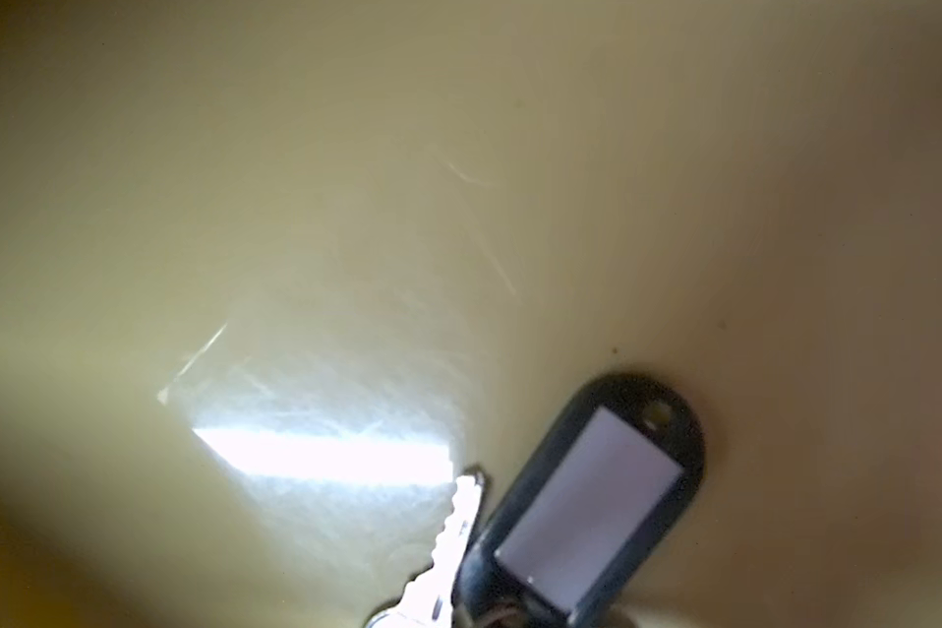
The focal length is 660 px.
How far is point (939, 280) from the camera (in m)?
0.089
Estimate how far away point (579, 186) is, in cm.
8.9
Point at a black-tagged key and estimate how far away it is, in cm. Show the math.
Position in the image: (610, 478)
Edge pixels: (520, 473), (645, 558)
Size in pixels = √((645 - 520)² + (558 - 473)²) = 151 px
Physical size ≈ 2.3 cm
Distance from the camera = focal length × physical size / size in pixels = 660 × 2.3 / 151 = 10.1 cm
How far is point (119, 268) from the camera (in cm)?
9.5
